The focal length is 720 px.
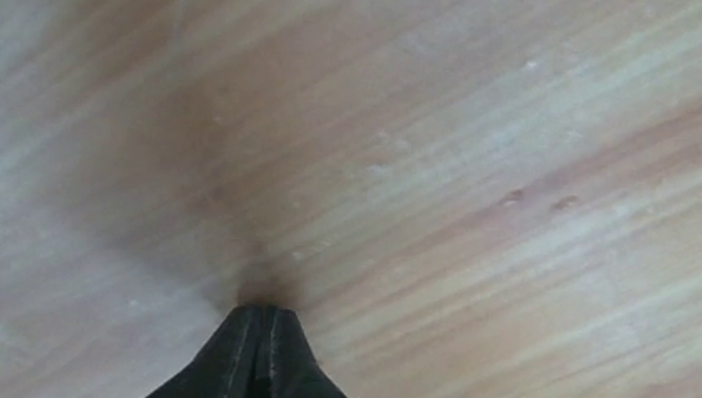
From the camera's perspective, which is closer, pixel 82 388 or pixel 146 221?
pixel 146 221

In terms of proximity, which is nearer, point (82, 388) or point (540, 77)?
point (540, 77)

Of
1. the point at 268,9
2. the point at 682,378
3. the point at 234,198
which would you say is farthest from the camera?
the point at 682,378

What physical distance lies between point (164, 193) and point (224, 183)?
0.011 meters

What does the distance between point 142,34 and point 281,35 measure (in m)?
0.021

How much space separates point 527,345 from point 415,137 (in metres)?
0.072

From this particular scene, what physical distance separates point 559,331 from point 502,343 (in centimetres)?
1.4

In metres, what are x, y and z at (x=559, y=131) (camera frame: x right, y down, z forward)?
(0.037, -0.012, 0.134)

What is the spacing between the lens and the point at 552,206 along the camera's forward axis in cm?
14.6

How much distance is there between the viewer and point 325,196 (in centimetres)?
13.3

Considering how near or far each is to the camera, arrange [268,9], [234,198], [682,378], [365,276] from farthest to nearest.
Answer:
[682,378]
[365,276]
[234,198]
[268,9]

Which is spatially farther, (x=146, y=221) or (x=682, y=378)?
(x=682, y=378)

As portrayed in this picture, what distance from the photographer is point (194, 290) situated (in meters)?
0.140

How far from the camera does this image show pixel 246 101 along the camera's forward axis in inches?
4.58

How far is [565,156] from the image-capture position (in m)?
0.139

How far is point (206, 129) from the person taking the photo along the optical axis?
0.118 metres

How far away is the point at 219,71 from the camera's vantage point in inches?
4.40

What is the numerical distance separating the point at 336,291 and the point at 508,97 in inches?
2.05

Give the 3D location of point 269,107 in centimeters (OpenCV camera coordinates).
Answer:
(-1.3, -1.5, 11.8)

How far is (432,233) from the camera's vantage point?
14.4cm

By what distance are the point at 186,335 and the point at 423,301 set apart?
5.1 centimetres

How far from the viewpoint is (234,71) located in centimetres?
11.2

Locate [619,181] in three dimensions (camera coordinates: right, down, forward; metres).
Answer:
(0.052, -0.003, 0.146)
